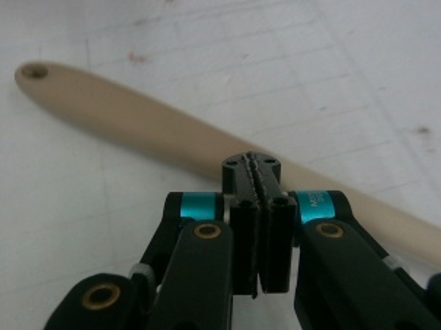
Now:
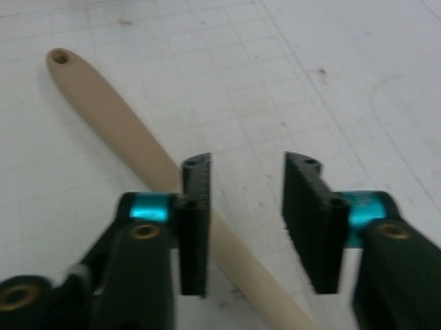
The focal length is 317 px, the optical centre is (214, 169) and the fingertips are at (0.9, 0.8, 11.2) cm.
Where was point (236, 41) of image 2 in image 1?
[292, 83]
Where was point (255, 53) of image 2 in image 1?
[321, 102]
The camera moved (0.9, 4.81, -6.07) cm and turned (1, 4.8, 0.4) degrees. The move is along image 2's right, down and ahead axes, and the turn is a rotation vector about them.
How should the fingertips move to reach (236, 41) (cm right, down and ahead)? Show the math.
Match in image 1: (292, 83)
Lens distortion: small
Without the rotation = (292, 83) rotated by (-1, -4.8, -0.4) degrees = (263, 90)
Shift in y = 90 - 41 = 49 px
Pixels from centre = 90 - 169 = -79 px
Depth = (focal length * move down - pixels from centre * move ahead) / shift = (317 * 4.81 - (-79) * (-6.07)) / 49 = (1524.77 - 479.53) / 49 = 1045.24 / 49 = 21.3 cm
Right of the camera = (x - centre x) * depth / focal length = (236 - 214) * 21.3 / 317 = 1.5 cm
Down from the camera = (y - centre y) * depth / focal length = (41 - 169) * 21.3 / 317 = -8.6 cm
Offset = (right, down, depth) - fingertips = (1.5, -8.6, 21.3) - (0.9, 0.8, 11.2) = (0.6, -9.4, 10.1) cm
Would the fingertips close on that exact spot? no
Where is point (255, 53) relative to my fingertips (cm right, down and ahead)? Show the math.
Match in image 1: (321, 102)
Lens distortion: small
Without the rotation = (321, 102) rotated by (-1, -4.8, -0.4) degrees = (291, 109)
Shift in y = 109 - 53 = 56 px
Pixels from centre = 109 - 169 = -60 px
Depth = (focal length * move down - pixels from centre * move ahead) / shift = (317 * 4.81 - (-60) * (-6.07)) / 56 = (1524.77 - 364.2) / 56 = 1160.57 / 56 = 20.7 cm
Right of the camera = (x - centre x) * depth / focal length = (255 - 214) * 20.7 / 317 = 2.7 cm
Down from the camera = (y - centre y) * depth / focal length = (53 - 169) * 20.7 / 317 = -7.6 cm
Offset = (right, down, depth) - fingertips = (2.7, -7.6, 20.7) - (0.9, 0.8, 11.2) = (1.8, -8.4, 9.5) cm
Would the fingertips close on that exact spot? no
